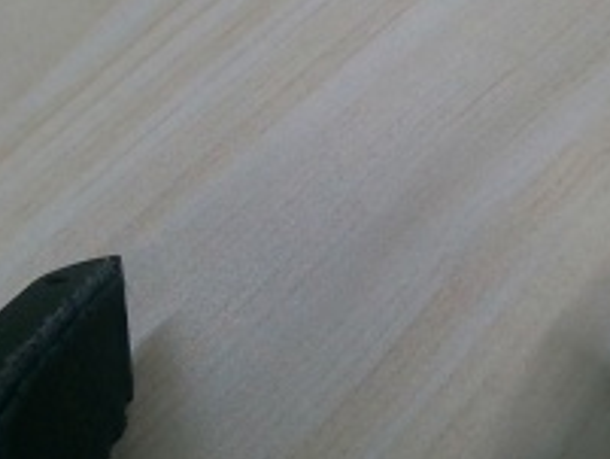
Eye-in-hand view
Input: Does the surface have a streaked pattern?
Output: Yes, it does.
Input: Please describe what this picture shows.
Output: The picture shows a pale surface with a diagonal wood-grain pattern, with a dark gripper part visible in the lower-left corner.
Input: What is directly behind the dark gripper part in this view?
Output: A pale, wood-grained surface.
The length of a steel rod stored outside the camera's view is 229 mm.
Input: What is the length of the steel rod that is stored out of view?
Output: The steel rod is 229 mm long.
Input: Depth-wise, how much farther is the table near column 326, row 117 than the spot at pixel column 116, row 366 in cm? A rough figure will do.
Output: 4cm.
